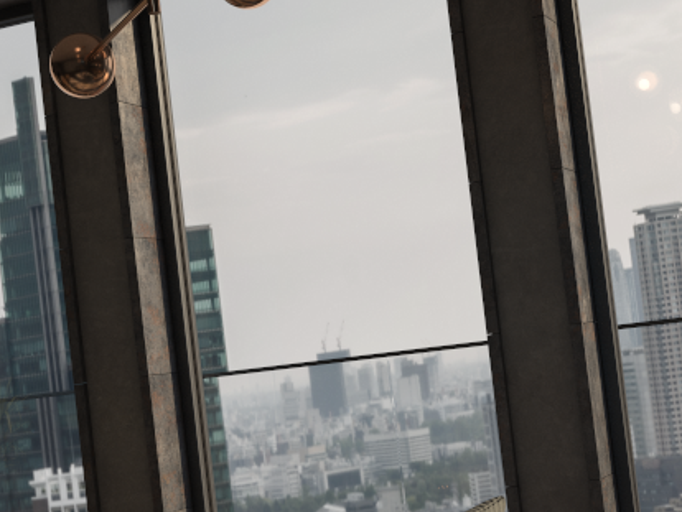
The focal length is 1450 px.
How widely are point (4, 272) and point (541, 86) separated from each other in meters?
2.80

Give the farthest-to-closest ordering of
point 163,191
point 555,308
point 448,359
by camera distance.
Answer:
point 163,191 → point 448,359 → point 555,308

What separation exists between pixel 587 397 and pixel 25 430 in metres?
2.78

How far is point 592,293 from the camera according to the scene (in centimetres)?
577

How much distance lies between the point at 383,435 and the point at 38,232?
76.6 inches

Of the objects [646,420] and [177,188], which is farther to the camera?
[177,188]

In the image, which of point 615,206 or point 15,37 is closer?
point 615,206

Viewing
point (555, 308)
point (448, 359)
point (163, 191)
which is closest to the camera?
point (555, 308)

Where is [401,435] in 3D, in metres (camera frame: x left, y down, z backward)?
(-0.26, 0.76, -6.13)

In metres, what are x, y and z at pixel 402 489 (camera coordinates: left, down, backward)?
(-0.26, 0.99, -6.12)

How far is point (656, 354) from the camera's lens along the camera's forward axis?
5.72m

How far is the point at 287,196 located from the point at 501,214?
1.09 meters

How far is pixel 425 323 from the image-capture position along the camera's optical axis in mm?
6100

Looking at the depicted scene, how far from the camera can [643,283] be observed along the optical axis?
5.75 meters

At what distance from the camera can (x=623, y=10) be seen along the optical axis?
19.1 ft

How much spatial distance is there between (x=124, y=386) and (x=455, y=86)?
193 cm

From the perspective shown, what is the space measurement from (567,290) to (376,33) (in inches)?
57.1

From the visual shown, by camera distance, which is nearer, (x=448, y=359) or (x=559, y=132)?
(x=559, y=132)

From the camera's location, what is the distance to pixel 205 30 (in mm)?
6541

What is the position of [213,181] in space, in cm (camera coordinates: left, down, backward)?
(57, -33, -651)

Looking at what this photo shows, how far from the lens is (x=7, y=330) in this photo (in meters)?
6.91

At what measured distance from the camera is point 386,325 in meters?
6.17

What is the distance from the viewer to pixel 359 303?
6219mm
